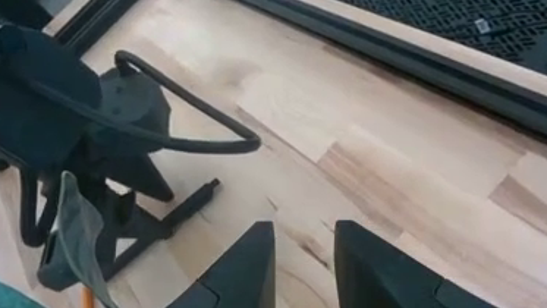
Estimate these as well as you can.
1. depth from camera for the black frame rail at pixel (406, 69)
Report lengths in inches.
approximately 14.5 inches
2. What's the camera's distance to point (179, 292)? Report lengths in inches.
approximately 14.4 inches
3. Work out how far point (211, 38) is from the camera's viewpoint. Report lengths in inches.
approximately 21.0 inches
